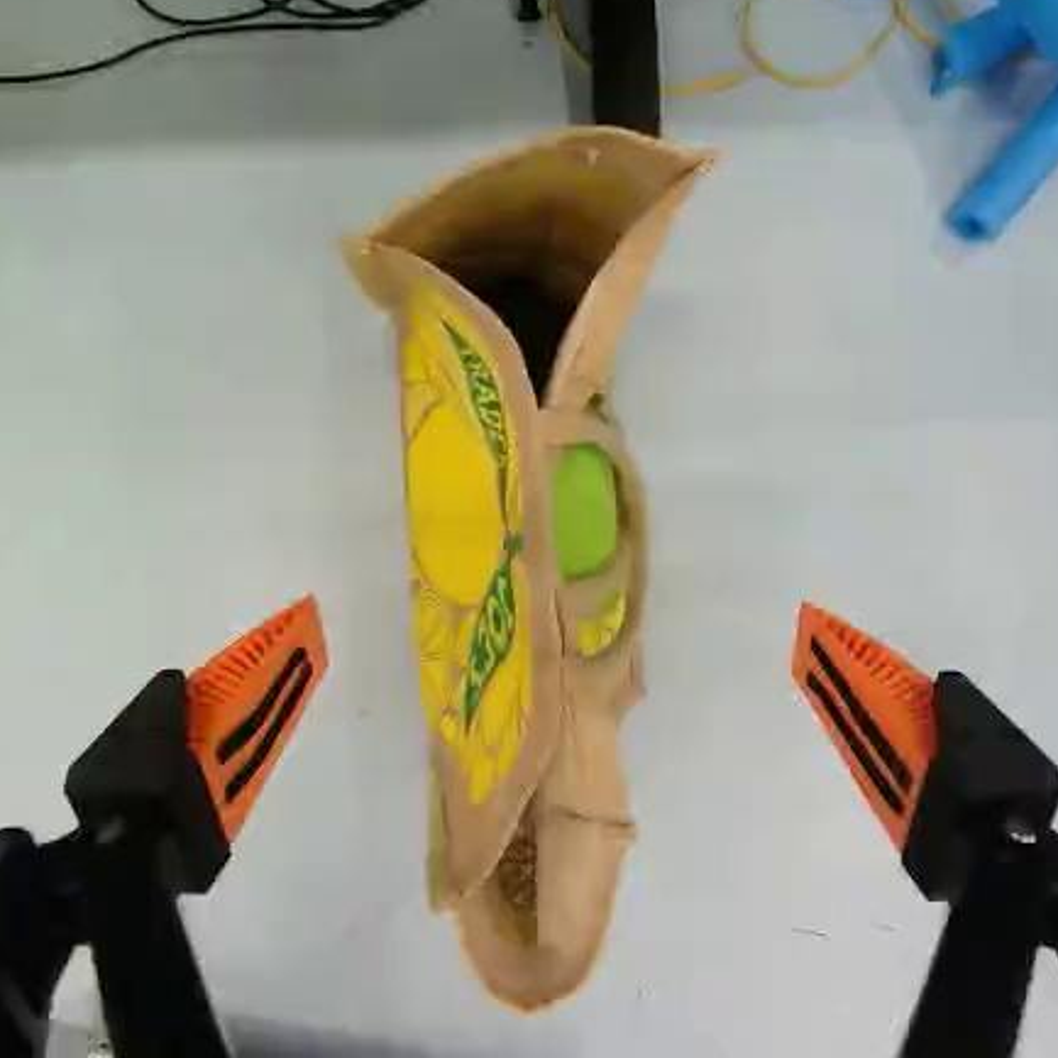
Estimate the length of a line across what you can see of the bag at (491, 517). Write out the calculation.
True size ≈ 40.5 cm
Endpoints: (448, 907), (534, 145)
Apparent size = √((534 − 448)² + (907 − 145)²) = 767 px
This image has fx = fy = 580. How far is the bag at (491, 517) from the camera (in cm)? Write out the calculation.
Distance = focal length × true size ÷ apparent size = 580 × 40.5 ÷ 767 = 30.6 cm
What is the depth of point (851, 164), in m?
0.659
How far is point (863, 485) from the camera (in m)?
0.643
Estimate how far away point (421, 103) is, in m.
0.622
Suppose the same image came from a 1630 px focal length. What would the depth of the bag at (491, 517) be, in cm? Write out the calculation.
Distance = focal length × true size ÷ apparent size = 1630 × 40.5 ÷ 767 = 86.1 cm
